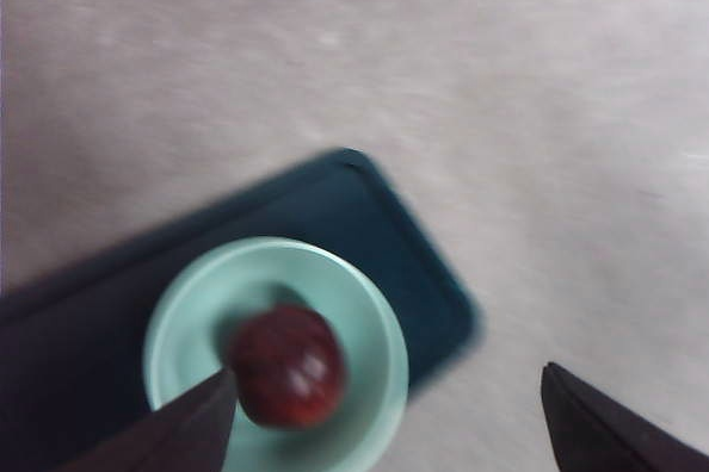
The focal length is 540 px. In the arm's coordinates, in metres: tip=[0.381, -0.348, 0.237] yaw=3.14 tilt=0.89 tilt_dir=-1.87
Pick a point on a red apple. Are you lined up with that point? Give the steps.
Red apple: at (284, 354)
Spot straight below the gripper: (267, 470)
Error right in the image ≈ -0.005 m (as if seen from straight overhead; perspective puts the point's pixel right of the landing spot)
Error up in the image ≈ 0.046 m
Image right, in the arm's axes = (cos(yaw), sin(yaw)) = (cos(3.14), sin(3.14)) = (-1.000, 0.002)
Image up, in the arm's axes = (-sin(yaw), cos(yaw)) = (-0.002, -1.000)
Move = error right × image right + error up × image up = -0.005 × (-1.000, 0.002) + 0.046 × (-0.002, -1.000) = (0.005, -0.046) m
New position = tip + move = (0.381, -0.348) + (0.005, -0.046) = (0.386, -0.394) m
Distance to move = √(0.005² + (-0.046)²) = 0.046 m
Lined up (within 0.02 m)? 0.046 ≥ 0.02, so no
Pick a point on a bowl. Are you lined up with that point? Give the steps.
Bowl: at (245, 277)
Spot straight below the gripper: (267, 470)
Error right in the image ≈ -0.027 m
Error up in the image ≈ 0.093 m
Image right, in the arm's axes = (cos(yaw), sin(yaw)) = (cos(3.14), sin(3.14)) = (-1.000, 0.002)
Image up, in the arm's axes = (-sin(yaw), cos(yaw)) = (-0.002, -1.000)
Move = error right × image right + error up × image up = -0.027 × (-1.000, 0.002) + 0.093 × (-0.002, -1.000) = (0.027, -0.093) m
New position = tip + move = (0.381, -0.348) + (0.027, -0.093) = (0.408, -0.441) m
Distance to move = √(0.027² + (-0.093)²) = 0.097 m
Lined up (within 0.02 m)? 0.097 ≥ 0.02, so no
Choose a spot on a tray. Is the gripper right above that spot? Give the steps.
Tray: at (73, 328)
Spot straight below the gripper: (267, 470)
Error right in the image ≈ -0.108 m
Error up in the image ≈ 0.065 m
Image right, in the arm's axes = (cos(yaw), sin(yaw)) = (cos(3.14), sin(3.14)) = (-1.000, 0.002)
Image up, in the arm's axes = (-sin(yaw), cos(yaw)) = (-0.002, -1.000)
Move = error right × image right + error up × image up = -0.108 × (-1.000, 0.002) + 0.065 × (-0.002, -1.000) = (0.108, -0.065) m
New position = tip + move = (0.381, -0.348) + (0.108, -0.065) = (0.489, -0.413) m
Distance to move = √(0.108² + (-0.065)²) = 0.126 m
Lined up (within 0.02 m)? 0.126 ≥ 0.02, so no
